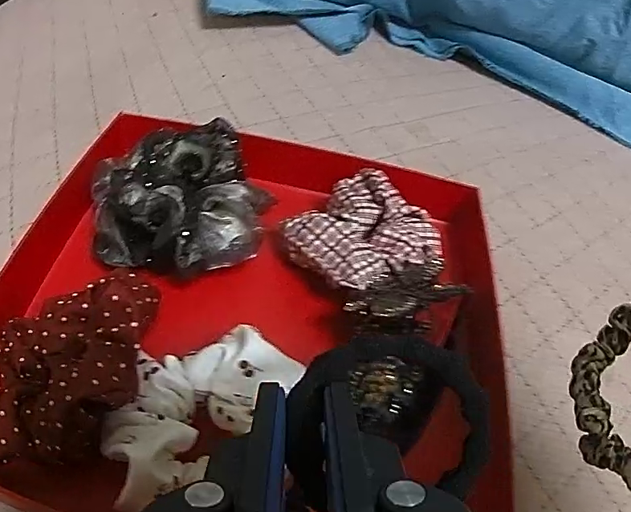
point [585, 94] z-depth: 48.6 cm
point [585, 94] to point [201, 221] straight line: 47.8 cm
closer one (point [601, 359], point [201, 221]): point [601, 359]
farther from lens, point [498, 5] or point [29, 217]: point [498, 5]
